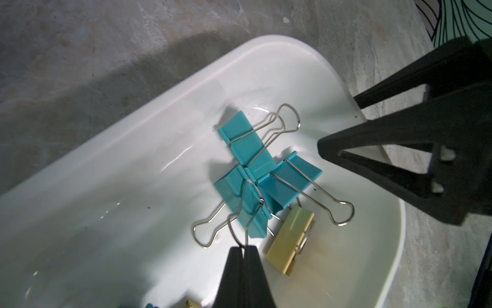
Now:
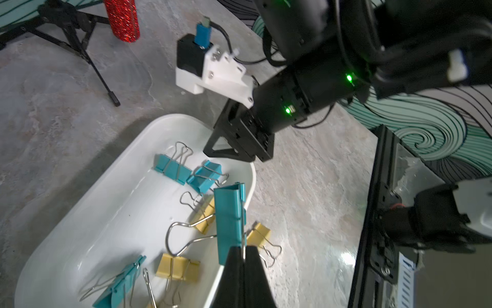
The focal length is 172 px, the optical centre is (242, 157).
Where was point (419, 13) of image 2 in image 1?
moved
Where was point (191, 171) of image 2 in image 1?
[273, 164]
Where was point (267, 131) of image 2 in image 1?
moved
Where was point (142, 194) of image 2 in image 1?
[181, 177]
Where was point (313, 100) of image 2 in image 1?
moved
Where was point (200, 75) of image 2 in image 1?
moved
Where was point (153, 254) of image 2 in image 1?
[171, 295]
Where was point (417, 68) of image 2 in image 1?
moved
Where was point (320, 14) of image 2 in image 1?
out of view
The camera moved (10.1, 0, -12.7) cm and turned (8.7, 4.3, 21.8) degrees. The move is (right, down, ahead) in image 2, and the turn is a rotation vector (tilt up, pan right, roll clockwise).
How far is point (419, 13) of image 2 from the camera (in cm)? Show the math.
Same point in image 1: it moved, so can't triangulate
Depth ≈ 10.8 cm
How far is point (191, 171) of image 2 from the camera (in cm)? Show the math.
Same point in image 1: (273, 164)
Lens distortion: small
Corrected for the turn = (273, 164) rotated by (-8.7, -4.3, -21.8) degrees = (266, 180)
Disparity in x = 266 - 191 = 75 px
Pixels from centre = 266 - 242 = 24 px
Depth = (focal length * move right - pixels from centre * move ahead) / disparity = (172 * 10.1 - 24 * (-12.7)) / 75 = (1737.2 - (-304.8)) / 75 = 2042 / 75 = 27.2 cm
